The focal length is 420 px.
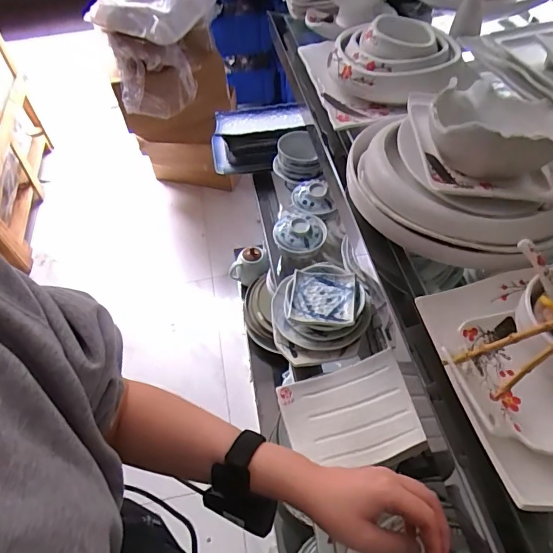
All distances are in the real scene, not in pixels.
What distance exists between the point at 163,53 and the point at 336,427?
1597 millimetres

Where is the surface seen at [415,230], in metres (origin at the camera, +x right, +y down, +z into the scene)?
(0.169, -0.056, 0.513)

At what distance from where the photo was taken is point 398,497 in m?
0.343

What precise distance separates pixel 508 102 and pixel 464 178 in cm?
15.6

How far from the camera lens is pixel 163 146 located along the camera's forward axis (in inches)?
78.13

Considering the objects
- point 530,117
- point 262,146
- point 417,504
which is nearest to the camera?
point 417,504

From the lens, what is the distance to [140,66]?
1660 millimetres

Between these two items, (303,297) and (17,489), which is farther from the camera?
(303,297)

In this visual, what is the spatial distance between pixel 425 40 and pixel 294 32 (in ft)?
1.420

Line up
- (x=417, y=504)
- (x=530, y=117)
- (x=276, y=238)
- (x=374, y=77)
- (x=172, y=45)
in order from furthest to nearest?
(x=172, y=45) > (x=276, y=238) > (x=374, y=77) > (x=530, y=117) > (x=417, y=504)

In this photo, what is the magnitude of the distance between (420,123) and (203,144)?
1414mm

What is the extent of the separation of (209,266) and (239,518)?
159.7 cm

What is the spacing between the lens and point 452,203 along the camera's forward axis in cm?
49.0

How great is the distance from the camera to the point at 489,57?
2.662 ft

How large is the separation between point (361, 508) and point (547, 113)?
0.505 meters

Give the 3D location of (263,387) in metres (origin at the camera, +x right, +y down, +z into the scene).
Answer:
(-0.044, 0.384, 1.471)

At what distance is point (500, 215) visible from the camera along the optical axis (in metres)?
0.483

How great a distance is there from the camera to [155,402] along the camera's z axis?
414 mm

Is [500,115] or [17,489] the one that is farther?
[500,115]

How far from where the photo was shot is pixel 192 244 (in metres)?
2.093

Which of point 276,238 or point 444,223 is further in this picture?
point 276,238

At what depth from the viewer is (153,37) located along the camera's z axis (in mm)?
1622

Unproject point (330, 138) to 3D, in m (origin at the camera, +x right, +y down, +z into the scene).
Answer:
(0.095, -0.243, 0.751)
